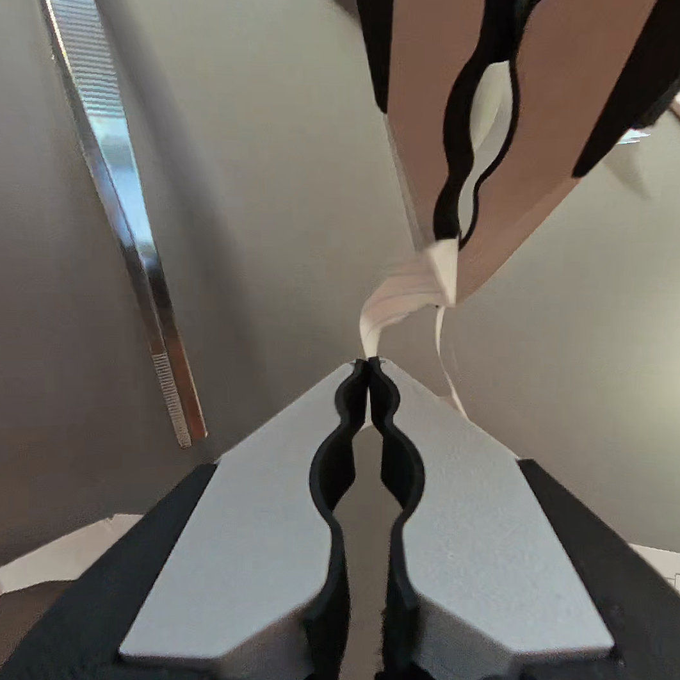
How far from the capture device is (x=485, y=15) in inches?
5.22

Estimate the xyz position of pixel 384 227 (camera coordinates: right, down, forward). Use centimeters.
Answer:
(2.0, -4.5, 22.8)

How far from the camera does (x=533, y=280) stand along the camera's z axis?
0.263 m

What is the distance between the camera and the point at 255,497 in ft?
0.283

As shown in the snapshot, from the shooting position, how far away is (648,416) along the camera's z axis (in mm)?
284

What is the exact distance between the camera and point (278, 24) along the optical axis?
0.227m

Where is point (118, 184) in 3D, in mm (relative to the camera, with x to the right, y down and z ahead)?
(-61, -41, 157)

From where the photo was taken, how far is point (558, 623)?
2.40 inches

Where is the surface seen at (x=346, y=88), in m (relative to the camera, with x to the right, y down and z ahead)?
(0.004, -0.102, 0.235)

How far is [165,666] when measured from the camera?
60 millimetres

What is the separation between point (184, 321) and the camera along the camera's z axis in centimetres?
18.1

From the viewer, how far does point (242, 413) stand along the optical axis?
7.15 inches
